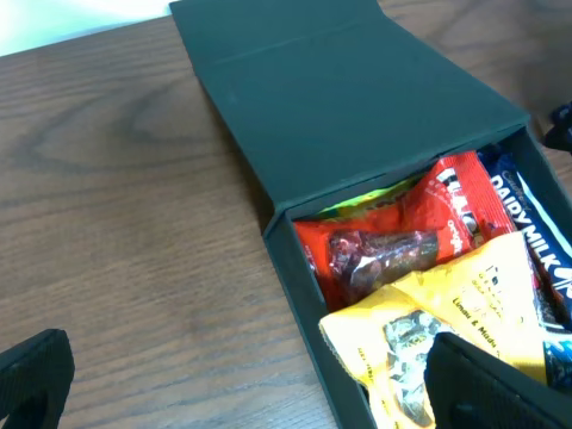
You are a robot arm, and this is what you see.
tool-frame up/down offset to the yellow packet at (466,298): Down: 8.2 cm
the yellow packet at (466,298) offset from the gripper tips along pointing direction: 12.4 cm
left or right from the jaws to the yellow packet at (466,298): Right
